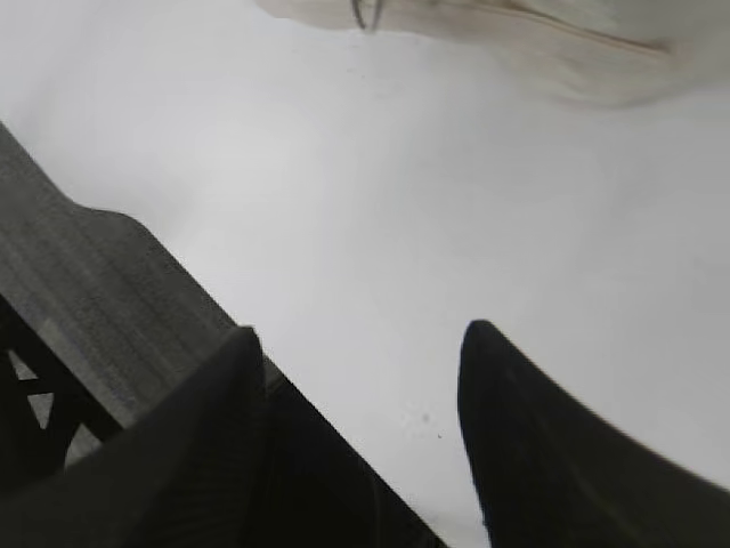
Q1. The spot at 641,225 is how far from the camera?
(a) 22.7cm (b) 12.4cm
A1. (a)

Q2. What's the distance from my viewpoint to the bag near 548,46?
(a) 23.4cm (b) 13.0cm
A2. (a)

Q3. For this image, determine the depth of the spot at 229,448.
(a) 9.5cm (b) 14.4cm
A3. (a)

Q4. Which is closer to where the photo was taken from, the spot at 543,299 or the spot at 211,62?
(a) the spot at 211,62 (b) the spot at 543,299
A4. (b)

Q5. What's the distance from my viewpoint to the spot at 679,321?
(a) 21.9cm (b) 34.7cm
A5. (a)

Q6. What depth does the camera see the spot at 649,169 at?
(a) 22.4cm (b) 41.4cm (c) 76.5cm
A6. (a)

